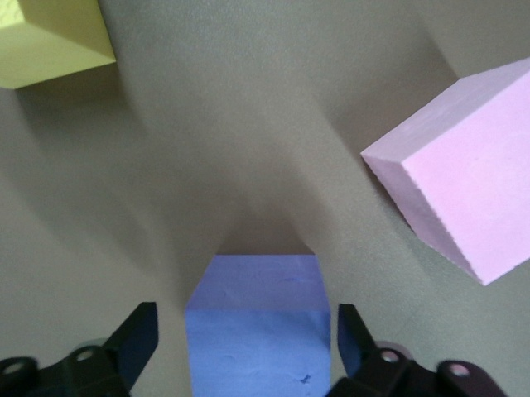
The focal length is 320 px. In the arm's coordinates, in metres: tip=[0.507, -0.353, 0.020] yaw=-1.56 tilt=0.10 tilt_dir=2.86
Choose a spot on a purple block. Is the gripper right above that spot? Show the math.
Purple block: at (257, 289)
Going straight down, the gripper lands at: (247, 323)
Offset right in the image ≈ 0.006 m
Offset up in the image ≈ 0.026 m
Image right, in the arm's axes = (cos(yaw), sin(yaw)) = (cos(-1.56), sin(-1.56)) = (0.011, -1.000)
Image up, in the arm's axes = (-sin(yaw), cos(yaw)) = (1.000, 0.011)
Move = offset right · image right + offset up · image up = 0.006 · (0.011, -1.000) + 0.026 · (1.000, 0.011) = (0.026, -0.006) m
Goal = tip + move = (0.507, -0.353) + (0.026, -0.006) = (0.533, -0.359) m
Distance to move = √(0.026² + (-0.006)²) = 0.027 m
Lined up (within 0.02 m)? 0.027 ≥ 0.02, so no
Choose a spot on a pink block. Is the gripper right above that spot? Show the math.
Pink block: at (464, 190)
Going straight down, the gripper lands at: (247, 323)
Offset right in the image ≈ 0.084 m
Offset up in the image ≈ 0.073 m
Image right, in the arm's axes = (cos(yaw), sin(yaw)) = (cos(-1.56), sin(-1.56)) = (0.011, -1.000)
Image up, in the arm's axes = (-sin(yaw), cos(yaw)) = (1.000, 0.011)
Move = offset right · image right + offset up · image up = 0.084 · (0.011, -1.000) + 0.073 · (1.000, 0.011) = (0.074, -0.083) m
Goal = tip + move = (0.507, -0.353) + (0.074, -0.083) = (0.581, -0.436) m
Distance to move = √(0.074² + (-0.083)²) = 0.111 m
Lined up (within 0.02 m)? 0.111 ≥ 0.02, so no
